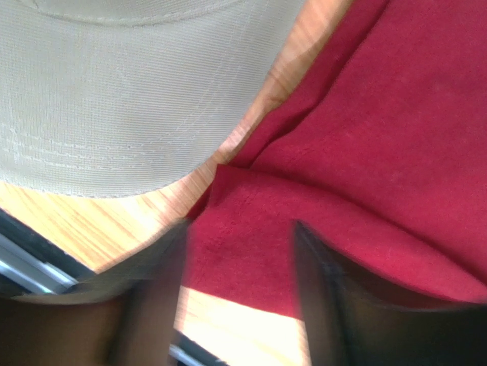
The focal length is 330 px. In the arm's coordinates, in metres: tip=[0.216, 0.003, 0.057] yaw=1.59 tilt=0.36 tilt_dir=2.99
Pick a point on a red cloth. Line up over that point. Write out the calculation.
Red cloth: at (403, 155)
Spot straight below the gripper: (236, 181)
Error right in the image: about 0.098 m
Error up in the image: about 0.011 m
Image right, in the arm's axes = (cos(yaw), sin(yaw)) = (cos(1.59), sin(1.59)) = (-0.019, 1.000)
Image up, in the arm's axes = (-sin(yaw), cos(yaw)) = (-1.000, -0.019)
Move = error right * image right + error up * image up = 0.098 * (-0.019, 1.000) + 0.011 * (-1.000, -0.019) = (-0.013, 0.098) m
New position = tip + move = (0.216, 0.003) + (-0.013, 0.098) = (0.203, 0.101) m
Distance to move = sqrt((-0.013)^2 + 0.098^2) = 0.099 m
Lined up already (within 0.02 m)? 0.099 >= 0.02, so no
